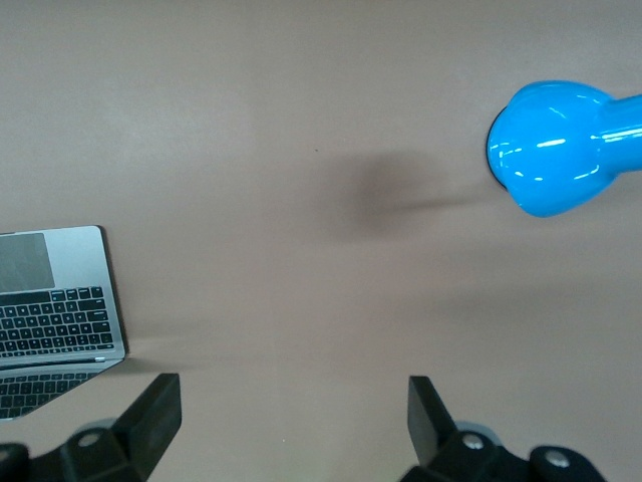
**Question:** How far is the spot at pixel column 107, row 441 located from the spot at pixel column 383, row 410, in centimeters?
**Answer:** Roughly 58.0 cm

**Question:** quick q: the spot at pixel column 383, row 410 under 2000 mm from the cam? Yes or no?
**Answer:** Yes

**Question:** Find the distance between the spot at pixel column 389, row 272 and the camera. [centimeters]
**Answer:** Roughly 58.1 cm

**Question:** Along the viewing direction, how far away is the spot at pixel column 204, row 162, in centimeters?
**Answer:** Roughly 55.2 cm

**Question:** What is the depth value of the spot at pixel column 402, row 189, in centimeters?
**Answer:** Roughly 55.8 cm

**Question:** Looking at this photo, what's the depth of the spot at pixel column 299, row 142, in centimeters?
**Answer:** Roughly 54.7 cm

